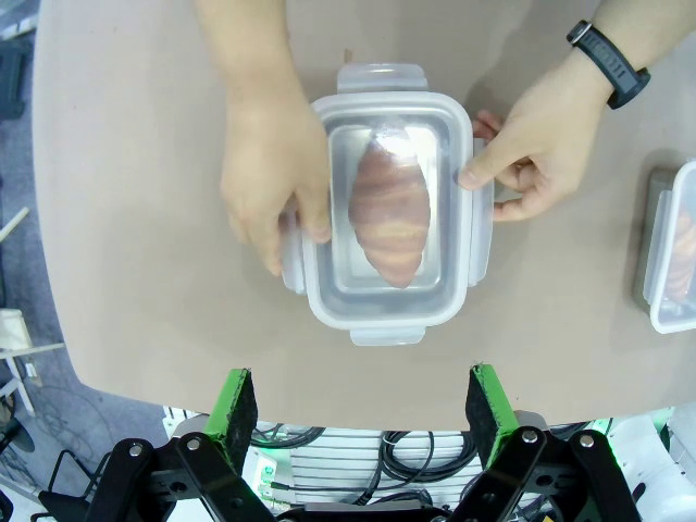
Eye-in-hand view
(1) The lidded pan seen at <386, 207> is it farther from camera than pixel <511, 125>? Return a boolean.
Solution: True
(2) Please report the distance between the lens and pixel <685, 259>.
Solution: 12.4 inches.
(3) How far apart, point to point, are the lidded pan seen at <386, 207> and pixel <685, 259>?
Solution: 13.4 inches.
